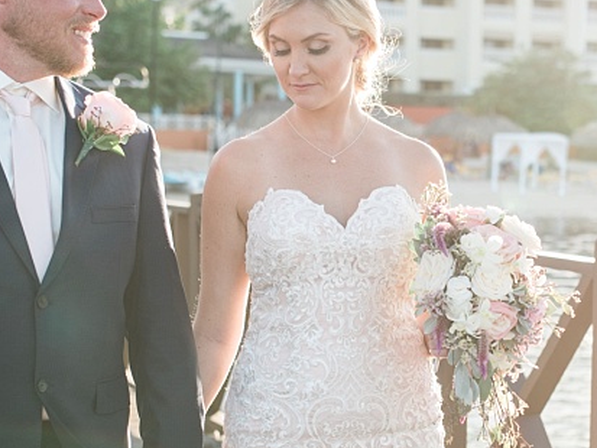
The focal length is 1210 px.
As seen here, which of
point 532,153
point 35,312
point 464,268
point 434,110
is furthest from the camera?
point 434,110

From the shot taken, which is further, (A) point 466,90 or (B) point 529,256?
(A) point 466,90

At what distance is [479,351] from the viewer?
296 cm

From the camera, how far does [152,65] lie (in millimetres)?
49433

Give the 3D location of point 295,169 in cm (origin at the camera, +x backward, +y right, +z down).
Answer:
(-320, -1, -14)

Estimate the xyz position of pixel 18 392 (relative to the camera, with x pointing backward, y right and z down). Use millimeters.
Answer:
(-2451, -555, 337)

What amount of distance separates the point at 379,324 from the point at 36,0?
1.20 meters

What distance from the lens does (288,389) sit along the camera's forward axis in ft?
10.0

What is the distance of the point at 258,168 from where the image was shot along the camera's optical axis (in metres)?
3.18

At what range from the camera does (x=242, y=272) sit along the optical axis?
10.6 ft

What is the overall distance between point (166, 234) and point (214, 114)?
5185 centimetres

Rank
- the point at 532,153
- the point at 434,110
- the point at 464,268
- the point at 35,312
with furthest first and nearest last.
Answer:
the point at 434,110 > the point at 532,153 > the point at 464,268 > the point at 35,312

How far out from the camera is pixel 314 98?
3125 mm

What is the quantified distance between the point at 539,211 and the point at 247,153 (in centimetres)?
3587

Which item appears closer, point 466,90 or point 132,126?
point 132,126

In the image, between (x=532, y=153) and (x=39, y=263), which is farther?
(x=532, y=153)

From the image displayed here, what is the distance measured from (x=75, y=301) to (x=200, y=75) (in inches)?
2085

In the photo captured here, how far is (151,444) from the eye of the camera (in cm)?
260

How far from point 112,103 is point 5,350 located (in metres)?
0.56

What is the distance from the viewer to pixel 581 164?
52790mm

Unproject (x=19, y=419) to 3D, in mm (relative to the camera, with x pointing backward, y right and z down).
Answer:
(-2454, -554, 392)

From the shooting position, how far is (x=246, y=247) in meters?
3.16

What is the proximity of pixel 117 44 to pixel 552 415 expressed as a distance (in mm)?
42002
